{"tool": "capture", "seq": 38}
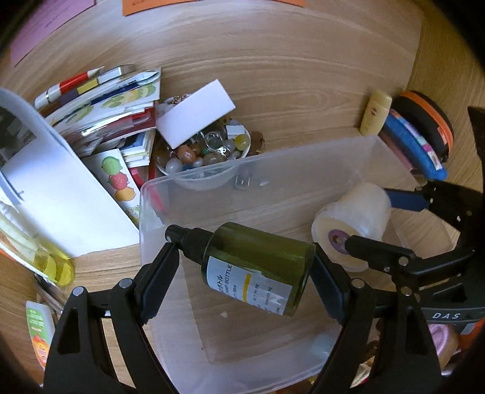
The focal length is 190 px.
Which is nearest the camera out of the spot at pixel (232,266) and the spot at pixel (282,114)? the spot at pixel (232,266)
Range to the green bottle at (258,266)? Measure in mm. The camera is 81 millimeters from the green bottle at (258,266).
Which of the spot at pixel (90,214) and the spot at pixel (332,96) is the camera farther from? My answer is the spot at pixel (332,96).
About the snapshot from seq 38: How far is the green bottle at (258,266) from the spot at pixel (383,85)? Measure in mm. That's roughly 411 millimeters.
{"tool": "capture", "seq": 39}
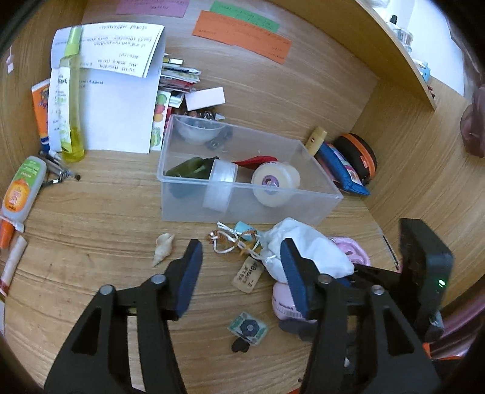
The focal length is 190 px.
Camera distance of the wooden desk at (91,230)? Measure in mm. 161 millimeters, roughly.
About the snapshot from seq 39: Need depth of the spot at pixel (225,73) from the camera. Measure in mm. Approximately 333 millimeters.
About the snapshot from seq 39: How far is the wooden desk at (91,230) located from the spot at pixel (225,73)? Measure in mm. Close to 374 millimeters.
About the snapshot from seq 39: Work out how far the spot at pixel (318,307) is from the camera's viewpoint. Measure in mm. Approximately 61 millimeters.
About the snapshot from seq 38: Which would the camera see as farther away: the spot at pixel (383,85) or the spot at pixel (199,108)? The spot at pixel (383,85).
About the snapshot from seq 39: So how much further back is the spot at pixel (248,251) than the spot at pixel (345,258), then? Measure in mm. My estimate is 52 millimeters.
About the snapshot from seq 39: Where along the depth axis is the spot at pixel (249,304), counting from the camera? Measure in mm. Around 178 millimeters.
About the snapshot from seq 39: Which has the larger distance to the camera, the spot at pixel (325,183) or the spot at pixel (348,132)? The more distant is the spot at pixel (348,132).
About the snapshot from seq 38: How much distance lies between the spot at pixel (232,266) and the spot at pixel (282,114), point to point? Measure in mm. The distance is about 245 millimeters.
